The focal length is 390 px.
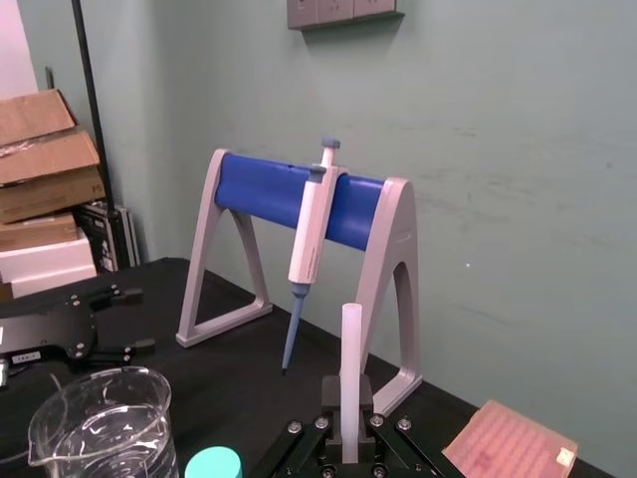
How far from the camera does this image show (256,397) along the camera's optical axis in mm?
471

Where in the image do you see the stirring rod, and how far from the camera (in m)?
(350, 343), 0.148 m

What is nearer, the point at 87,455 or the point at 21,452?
the point at 87,455

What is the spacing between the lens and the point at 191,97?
115.6 centimetres

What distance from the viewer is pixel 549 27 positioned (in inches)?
21.64

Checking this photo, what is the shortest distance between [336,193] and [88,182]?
5.214 ft

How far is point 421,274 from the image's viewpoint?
2.579ft

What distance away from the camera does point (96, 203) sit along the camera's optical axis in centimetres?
165.6

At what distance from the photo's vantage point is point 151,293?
0.712 metres

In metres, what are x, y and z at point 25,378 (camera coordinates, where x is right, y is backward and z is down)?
(-0.375, -0.491, 0.169)

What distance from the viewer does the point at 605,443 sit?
2.090 ft

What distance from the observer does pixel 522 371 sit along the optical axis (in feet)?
2.296

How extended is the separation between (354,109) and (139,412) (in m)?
0.660

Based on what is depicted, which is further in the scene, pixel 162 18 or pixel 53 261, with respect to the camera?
pixel 53 261

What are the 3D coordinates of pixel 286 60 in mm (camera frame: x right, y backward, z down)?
(-81, -879, -417)

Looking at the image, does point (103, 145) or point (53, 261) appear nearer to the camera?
point (103, 145)

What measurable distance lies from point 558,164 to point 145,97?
4.188 ft

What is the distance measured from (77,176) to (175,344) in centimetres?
135.7
